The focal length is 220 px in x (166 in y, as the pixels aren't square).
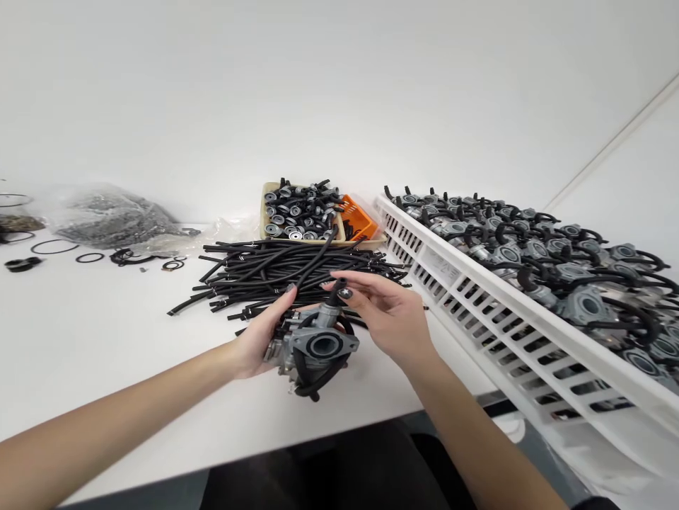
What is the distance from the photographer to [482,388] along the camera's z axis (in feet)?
0.870

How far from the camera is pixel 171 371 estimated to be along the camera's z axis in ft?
0.633

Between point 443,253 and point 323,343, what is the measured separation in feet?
0.795

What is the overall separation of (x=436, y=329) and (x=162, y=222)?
0.549 metres

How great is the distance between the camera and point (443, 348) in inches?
12.49

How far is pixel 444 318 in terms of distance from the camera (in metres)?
0.343

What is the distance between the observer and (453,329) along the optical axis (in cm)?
32.7

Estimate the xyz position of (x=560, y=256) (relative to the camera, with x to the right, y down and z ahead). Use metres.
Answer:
(0.340, 0.003, 0.326)

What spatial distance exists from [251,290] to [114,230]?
27.2cm

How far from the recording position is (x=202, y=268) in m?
0.381

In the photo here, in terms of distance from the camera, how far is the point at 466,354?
0.976 ft

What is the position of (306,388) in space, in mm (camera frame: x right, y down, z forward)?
(-27, 144, 182)

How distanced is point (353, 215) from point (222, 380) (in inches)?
18.40

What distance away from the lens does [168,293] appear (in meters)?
0.321

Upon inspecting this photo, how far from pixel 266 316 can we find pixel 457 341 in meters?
0.275

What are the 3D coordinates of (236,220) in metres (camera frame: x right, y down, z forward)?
(-0.236, -0.105, 0.512)

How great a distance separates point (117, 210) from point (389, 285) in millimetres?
457

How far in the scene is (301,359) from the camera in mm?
184
